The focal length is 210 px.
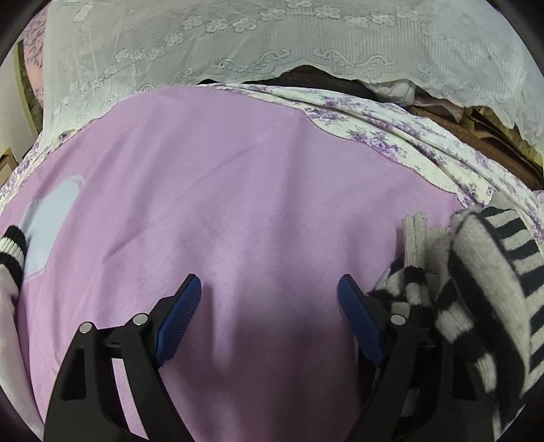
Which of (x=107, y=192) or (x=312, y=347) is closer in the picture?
(x=312, y=347)

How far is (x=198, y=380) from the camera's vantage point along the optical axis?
0.08m

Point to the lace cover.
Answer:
(272, 41)

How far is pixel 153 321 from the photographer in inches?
2.76

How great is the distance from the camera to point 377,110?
0.27 m

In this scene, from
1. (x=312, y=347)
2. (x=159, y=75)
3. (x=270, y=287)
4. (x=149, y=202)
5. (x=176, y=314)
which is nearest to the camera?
(x=176, y=314)

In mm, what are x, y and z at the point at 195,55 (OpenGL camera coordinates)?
(-176, 403, -357)

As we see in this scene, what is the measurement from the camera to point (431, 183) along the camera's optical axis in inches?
7.56

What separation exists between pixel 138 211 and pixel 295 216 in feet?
0.45

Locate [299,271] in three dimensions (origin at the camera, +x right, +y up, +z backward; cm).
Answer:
(2.0, -3.1, -13.1)

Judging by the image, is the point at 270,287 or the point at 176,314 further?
the point at 270,287

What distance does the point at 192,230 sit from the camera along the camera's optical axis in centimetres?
14.9

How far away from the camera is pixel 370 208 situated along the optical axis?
6.68 inches

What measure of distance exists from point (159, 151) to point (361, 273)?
24.9cm

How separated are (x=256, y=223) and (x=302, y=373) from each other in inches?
4.23

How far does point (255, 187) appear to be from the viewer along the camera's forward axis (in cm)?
18.0

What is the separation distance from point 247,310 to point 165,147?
0.21 meters

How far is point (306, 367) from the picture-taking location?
9.2 centimetres
